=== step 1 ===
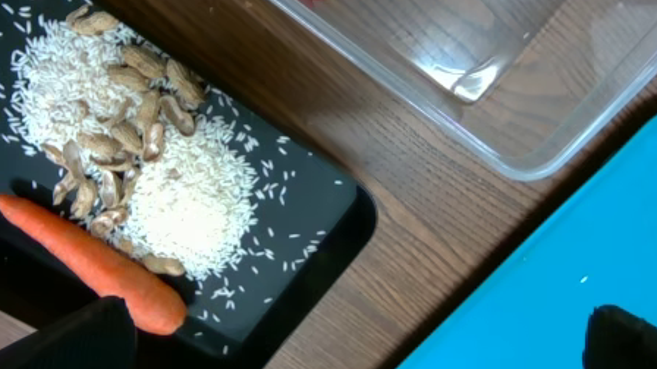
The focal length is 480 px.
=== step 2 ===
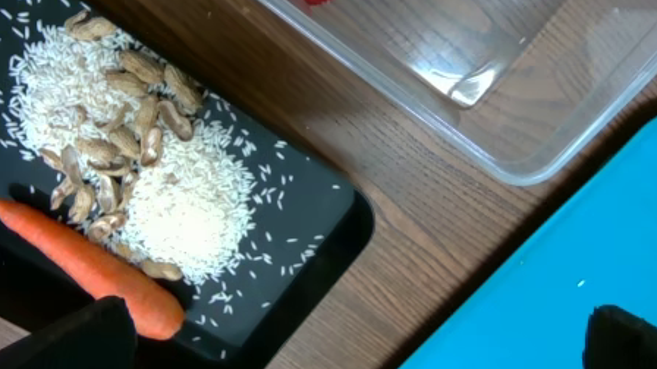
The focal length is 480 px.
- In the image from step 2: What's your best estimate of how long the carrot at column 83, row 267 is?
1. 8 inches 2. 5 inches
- 2. 5 inches
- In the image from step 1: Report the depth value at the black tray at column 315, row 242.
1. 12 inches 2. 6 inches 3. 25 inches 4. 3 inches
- 1. 12 inches
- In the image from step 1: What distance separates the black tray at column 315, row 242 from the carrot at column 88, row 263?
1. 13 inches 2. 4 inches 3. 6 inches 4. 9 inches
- 3. 6 inches
